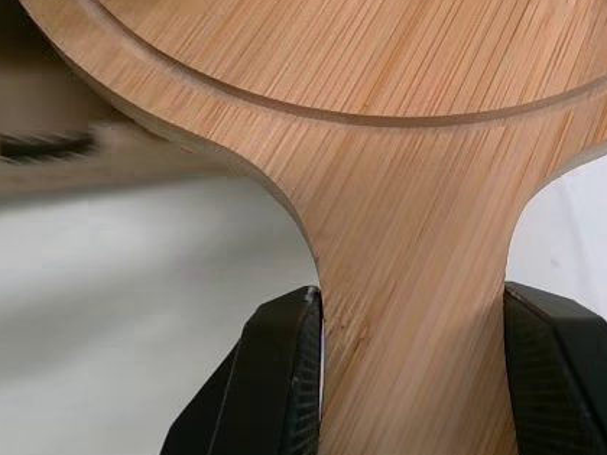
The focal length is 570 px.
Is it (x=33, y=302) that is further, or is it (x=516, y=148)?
(x=33, y=302)

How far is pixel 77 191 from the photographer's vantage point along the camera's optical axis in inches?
6.60

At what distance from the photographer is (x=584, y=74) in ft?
0.368

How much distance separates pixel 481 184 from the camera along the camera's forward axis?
0.103 meters

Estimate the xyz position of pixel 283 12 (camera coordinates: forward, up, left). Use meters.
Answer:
(0.122, 0.046, 0.004)

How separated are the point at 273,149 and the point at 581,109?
0.203 ft

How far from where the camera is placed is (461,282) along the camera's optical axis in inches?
3.77

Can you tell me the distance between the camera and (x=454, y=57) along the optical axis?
116mm

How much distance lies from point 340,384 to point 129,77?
7.4cm

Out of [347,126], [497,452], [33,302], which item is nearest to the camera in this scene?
[497,452]

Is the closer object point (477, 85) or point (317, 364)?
point (317, 364)

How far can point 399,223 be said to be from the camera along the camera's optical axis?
0.101 meters

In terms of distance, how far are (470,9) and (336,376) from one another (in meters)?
0.083

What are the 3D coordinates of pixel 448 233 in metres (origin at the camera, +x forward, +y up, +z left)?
(0.100, -0.001, -0.026)

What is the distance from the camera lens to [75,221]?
0.546ft

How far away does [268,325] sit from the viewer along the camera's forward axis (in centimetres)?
7.9

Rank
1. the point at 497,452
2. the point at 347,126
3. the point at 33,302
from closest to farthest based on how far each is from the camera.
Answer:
the point at 497,452 → the point at 347,126 → the point at 33,302

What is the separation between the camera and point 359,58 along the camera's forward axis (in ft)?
0.385

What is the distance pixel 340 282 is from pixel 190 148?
0.046 meters

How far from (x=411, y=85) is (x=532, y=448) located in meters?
0.071

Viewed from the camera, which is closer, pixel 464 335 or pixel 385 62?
pixel 464 335

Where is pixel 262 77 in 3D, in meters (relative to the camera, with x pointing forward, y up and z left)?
(0.117, 0.030, 0.008)

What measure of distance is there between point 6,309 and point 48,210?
2.8cm
